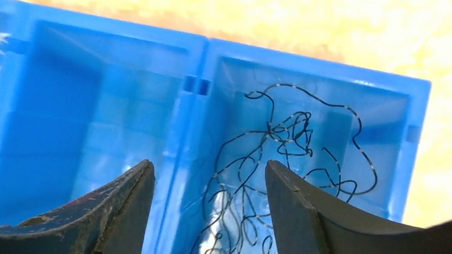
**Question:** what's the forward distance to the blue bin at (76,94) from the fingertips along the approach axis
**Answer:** 13.6 centimeters.

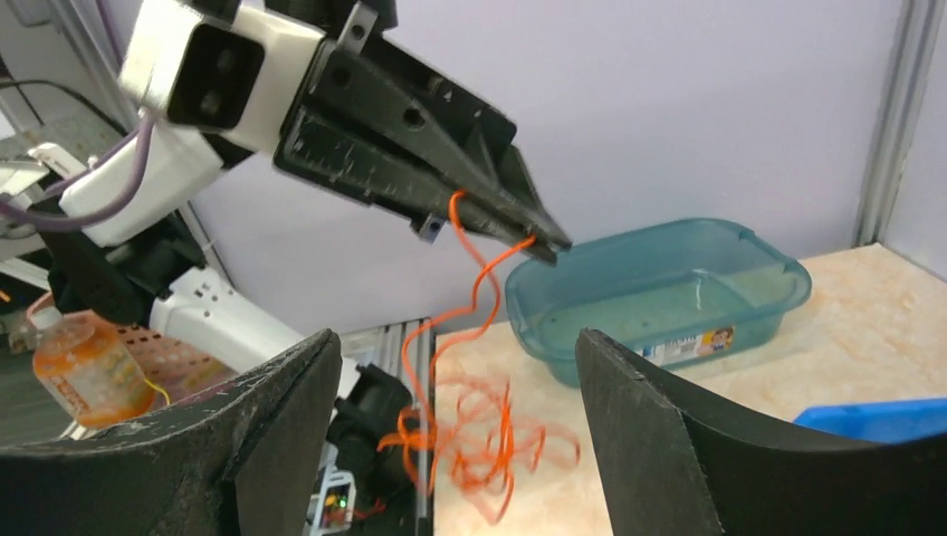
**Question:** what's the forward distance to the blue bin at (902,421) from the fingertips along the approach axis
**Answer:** 7.4 centimeters.

